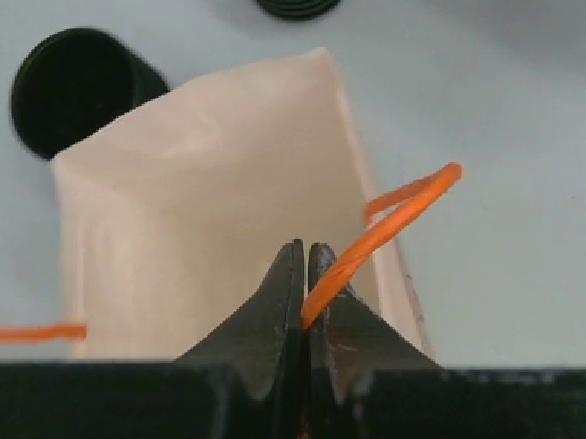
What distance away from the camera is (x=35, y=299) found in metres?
0.522

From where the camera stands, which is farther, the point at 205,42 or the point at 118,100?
the point at 205,42

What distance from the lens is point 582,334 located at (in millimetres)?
422

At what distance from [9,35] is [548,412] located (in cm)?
62.6

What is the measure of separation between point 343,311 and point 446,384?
0.205 ft

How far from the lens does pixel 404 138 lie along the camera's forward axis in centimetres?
46.6

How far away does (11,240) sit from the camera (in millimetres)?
534

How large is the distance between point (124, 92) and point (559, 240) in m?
0.335

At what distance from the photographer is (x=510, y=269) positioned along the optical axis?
437mm

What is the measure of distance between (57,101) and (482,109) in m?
0.312

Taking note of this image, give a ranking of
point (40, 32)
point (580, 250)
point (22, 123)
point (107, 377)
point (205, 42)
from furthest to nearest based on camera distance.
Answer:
point (40, 32) → point (205, 42) → point (580, 250) → point (22, 123) → point (107, 377)

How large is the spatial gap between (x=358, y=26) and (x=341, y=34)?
15 mm

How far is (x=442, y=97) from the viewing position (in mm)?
463

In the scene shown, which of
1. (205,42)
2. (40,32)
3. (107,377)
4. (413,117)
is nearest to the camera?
(107,377)

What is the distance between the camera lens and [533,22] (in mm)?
454

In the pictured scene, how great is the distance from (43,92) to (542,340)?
1.266 feet

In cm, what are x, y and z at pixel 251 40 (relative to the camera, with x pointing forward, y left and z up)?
(50.5, 3.5, 15.4)

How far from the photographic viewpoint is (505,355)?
43.2 centimetres

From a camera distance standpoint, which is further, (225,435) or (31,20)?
(31,20)

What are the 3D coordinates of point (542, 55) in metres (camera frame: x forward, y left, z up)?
(0.449, -0.194, 0.127)

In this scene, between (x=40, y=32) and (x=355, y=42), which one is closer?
(x=355, y=42)

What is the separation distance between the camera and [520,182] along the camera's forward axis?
44.2 centimetres

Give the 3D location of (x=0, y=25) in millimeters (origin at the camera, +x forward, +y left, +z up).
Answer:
(564, 279, 185)
